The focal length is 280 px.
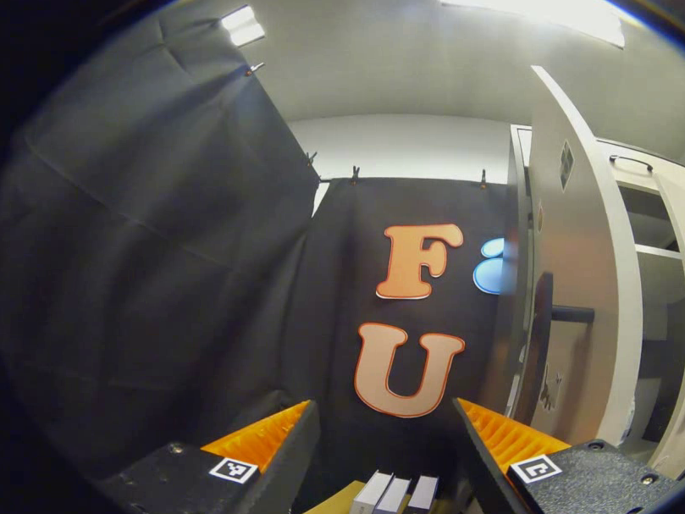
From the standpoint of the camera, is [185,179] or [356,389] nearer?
[185,179]

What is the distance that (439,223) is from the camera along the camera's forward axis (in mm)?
919

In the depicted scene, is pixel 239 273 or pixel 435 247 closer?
pixel 239 273

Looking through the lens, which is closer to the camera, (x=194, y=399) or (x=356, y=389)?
(x=194, y=399)

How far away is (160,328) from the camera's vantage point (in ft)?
1.53

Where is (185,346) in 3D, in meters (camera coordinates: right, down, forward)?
(-0.374, 0.220, 0.521)

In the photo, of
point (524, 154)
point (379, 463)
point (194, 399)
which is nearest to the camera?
point (524, 154)

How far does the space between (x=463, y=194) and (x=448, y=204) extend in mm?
85

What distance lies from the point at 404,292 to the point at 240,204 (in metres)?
0.59

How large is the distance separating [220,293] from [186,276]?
0.395 ft

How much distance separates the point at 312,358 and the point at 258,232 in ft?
1.59

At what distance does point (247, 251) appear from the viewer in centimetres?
75.0

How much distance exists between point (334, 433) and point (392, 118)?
7.651 feet

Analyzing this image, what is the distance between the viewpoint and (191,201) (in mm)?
553

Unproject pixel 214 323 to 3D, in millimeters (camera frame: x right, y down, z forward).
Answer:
(-332, 180, 618)

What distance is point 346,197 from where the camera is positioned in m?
1.15

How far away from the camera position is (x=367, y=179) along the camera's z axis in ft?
3.85

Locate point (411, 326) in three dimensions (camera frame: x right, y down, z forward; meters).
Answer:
(0.210, 0.245, 0.795)

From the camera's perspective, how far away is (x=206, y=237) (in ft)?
1.98

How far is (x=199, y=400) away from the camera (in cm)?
51.8

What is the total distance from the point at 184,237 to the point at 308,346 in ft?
1.81

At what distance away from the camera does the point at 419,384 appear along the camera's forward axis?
27.79 inches

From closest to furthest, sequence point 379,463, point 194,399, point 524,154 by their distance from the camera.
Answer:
1. point 524,154
2. point 194,399
3. point 379,463
